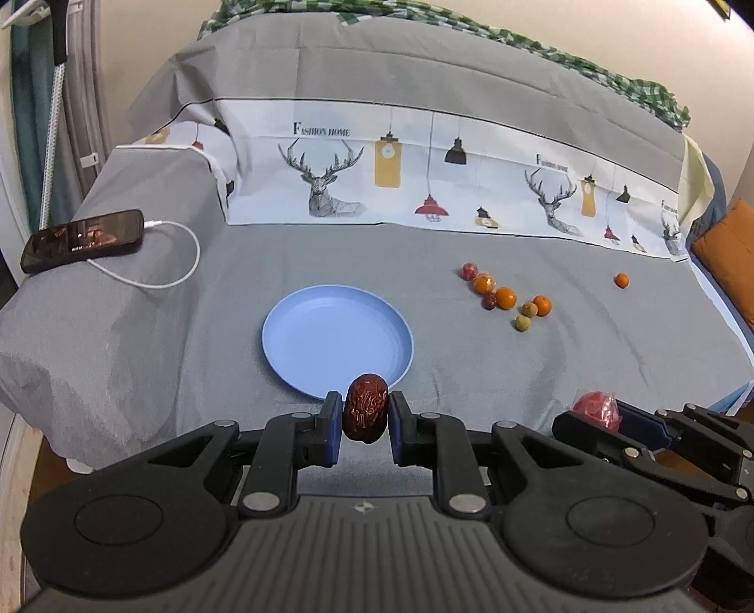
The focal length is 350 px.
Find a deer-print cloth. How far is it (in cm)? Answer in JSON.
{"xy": [424, 179], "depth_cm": 77.0}
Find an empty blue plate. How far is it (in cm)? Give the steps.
Location: (329, 330)
Opposite edges: (263, 352), (408, 326)
Apparent size = sqrt((408 - 263)**2 + (352 - 326)**2) = 147 px
Actual size ~ 19.8 cm
Depth = focal length * actual size / apparent size = 350 * 19.8 / 147 = 47.1 cm
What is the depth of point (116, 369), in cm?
25.2
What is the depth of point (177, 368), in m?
0.378
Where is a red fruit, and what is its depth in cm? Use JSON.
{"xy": [594, 406], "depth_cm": 14.7}
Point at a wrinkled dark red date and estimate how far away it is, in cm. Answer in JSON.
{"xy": [366, 410], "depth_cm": 13.5}
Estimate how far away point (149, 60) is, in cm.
63.7
